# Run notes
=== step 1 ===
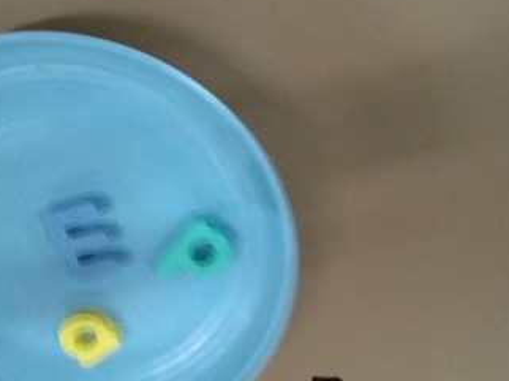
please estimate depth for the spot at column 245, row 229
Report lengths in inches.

10.5

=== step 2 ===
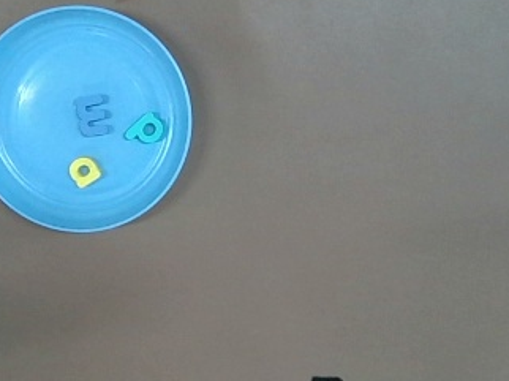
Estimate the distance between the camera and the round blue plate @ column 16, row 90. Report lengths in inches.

20.6

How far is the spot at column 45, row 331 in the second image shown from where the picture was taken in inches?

22.4

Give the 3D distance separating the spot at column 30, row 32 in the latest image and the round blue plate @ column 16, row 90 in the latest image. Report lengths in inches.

2.1

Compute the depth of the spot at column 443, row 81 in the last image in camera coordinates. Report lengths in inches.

22.7

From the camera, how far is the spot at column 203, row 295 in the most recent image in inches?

22.9

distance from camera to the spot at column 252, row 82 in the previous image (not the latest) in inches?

9.9

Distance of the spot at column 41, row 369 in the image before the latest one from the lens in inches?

11.3

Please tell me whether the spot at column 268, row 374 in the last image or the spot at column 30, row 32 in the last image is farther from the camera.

spot at column 268, row 374 in the last image

